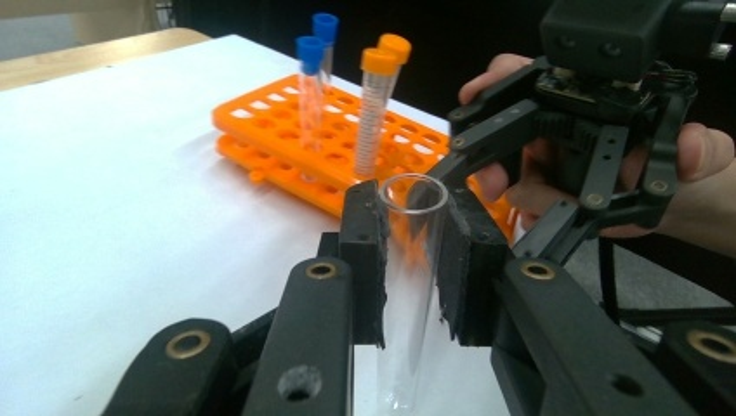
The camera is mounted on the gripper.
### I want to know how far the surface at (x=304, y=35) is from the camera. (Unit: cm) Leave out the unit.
121.3

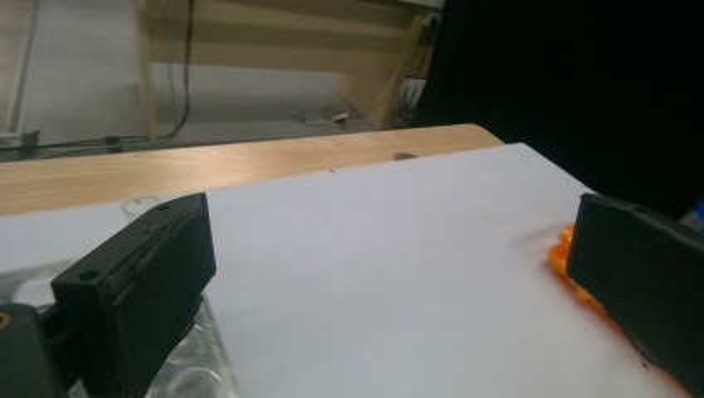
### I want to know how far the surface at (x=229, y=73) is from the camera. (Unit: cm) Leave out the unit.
214.7

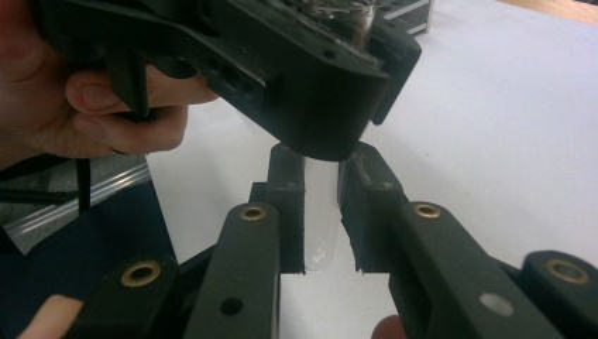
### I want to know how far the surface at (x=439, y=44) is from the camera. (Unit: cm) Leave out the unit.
36.3

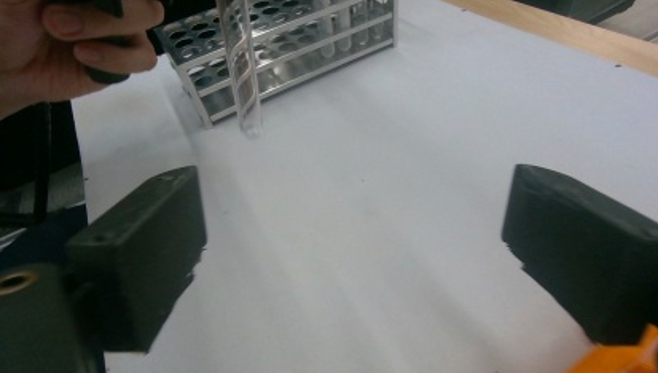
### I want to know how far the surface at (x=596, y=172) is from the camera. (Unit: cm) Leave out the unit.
25.5

